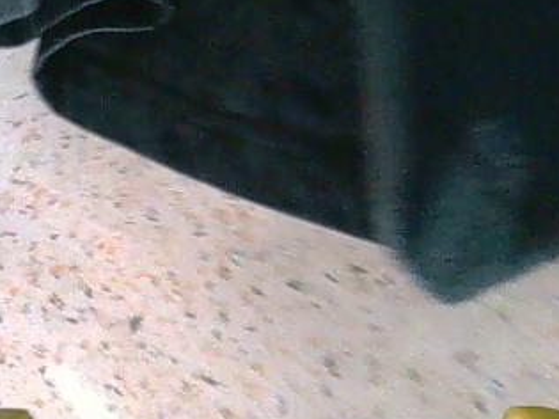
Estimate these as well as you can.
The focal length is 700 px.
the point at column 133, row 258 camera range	20.8cm
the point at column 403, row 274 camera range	18.7cm
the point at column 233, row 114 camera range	20.8cm
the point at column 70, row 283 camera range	21.2cm
